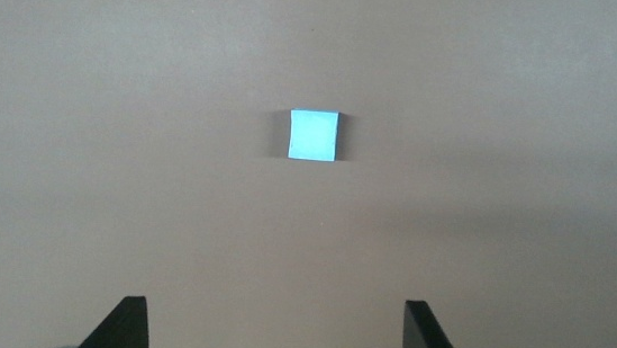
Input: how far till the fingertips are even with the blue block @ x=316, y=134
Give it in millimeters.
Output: 437 mm.
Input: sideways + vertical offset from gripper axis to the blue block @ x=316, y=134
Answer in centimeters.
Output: Right: 2.7 cm / up: 5.9 cm.
